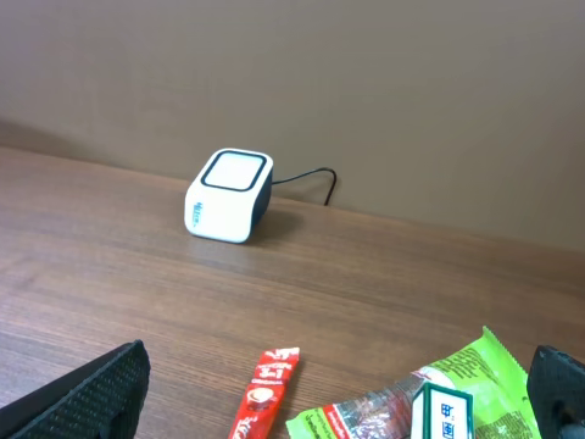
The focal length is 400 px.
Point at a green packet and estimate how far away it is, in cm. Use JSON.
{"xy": [482, 371], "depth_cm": 28.9}
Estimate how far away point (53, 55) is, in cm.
64.0
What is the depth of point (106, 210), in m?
0.547
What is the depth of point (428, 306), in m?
0.430
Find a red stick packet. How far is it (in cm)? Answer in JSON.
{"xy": [276, 366], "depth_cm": 32.2}
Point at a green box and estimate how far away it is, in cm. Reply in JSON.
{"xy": [441, 403], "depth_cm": 24.0}
